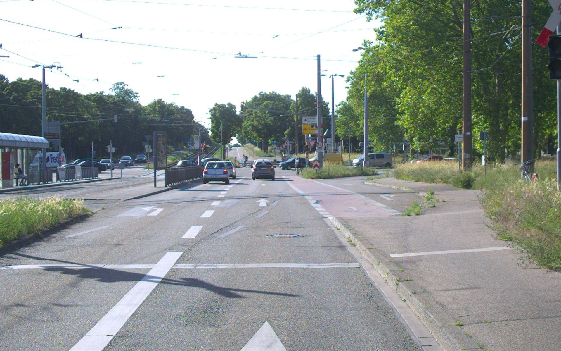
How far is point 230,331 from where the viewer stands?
339 inches

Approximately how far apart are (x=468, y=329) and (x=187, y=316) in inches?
109

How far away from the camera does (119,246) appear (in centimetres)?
1681

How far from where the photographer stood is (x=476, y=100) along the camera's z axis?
51398 mm

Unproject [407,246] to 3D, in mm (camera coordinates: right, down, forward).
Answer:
(1960, 1121, 15259)

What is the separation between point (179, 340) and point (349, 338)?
1424 millimetres

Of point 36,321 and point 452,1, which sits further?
point 452,1

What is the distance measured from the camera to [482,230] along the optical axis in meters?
17.2

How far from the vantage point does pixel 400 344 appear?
8.20 meters

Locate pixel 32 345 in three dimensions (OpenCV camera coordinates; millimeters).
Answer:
(-1933, 1354, 7873)

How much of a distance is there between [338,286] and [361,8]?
153ft

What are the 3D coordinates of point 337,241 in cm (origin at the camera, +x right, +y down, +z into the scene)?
(104, 122, 1761)

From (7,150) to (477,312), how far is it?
49421 mm

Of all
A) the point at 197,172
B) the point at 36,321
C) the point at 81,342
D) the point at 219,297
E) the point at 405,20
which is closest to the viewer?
the point at 81,342

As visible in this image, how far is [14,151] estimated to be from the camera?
182 feet

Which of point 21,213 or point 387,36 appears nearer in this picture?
point 21,213

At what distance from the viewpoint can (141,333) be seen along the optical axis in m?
8.60

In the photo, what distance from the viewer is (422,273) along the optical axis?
38.9 ft

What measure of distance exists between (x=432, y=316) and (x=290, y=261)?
542cm

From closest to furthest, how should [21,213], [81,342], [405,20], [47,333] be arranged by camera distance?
[81,342]
[47,333]
[21,213]
[405,20]

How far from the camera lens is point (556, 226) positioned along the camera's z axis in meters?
12.5

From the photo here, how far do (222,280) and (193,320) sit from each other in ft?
9.20
